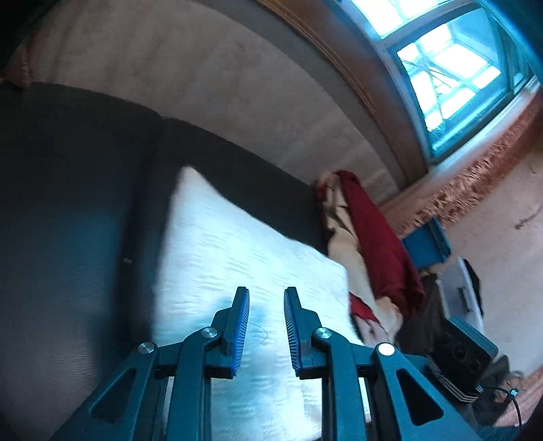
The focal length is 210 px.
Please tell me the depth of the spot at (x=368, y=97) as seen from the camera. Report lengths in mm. 421 mm
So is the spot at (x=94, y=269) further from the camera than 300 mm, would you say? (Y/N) N
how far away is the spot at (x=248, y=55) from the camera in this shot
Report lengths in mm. 296 mm
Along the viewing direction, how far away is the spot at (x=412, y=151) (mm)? 609 mm
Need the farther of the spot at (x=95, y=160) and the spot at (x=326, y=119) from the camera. The spot at (x=326, y=119)
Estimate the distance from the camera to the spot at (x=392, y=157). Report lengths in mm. 623 mm
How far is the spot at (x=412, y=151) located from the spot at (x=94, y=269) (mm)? 918 mm
